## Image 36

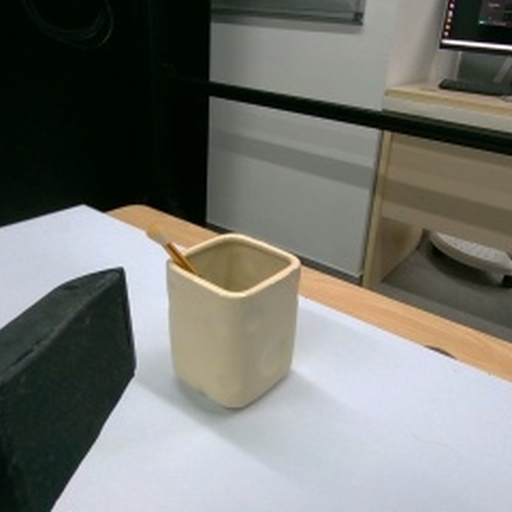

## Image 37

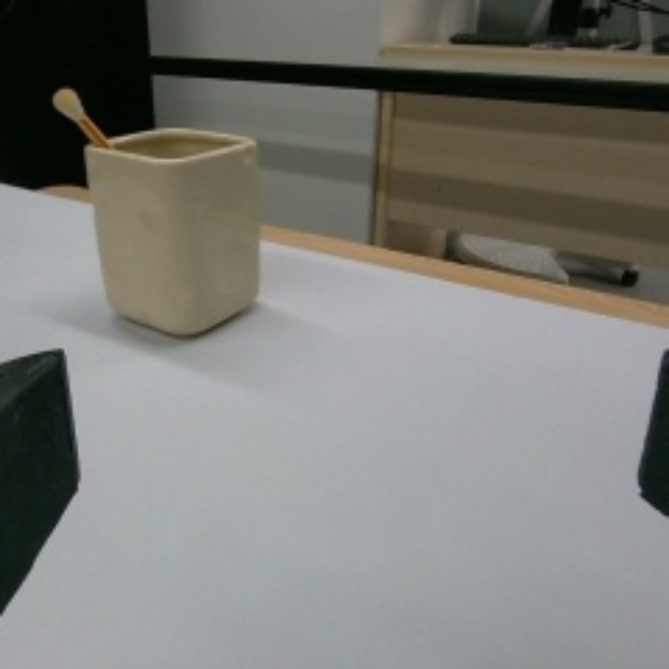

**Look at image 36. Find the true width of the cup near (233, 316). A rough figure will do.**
around 9 cm

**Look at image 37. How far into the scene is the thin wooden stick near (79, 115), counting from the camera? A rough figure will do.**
around 33 cm

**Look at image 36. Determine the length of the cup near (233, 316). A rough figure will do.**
around 13 cm

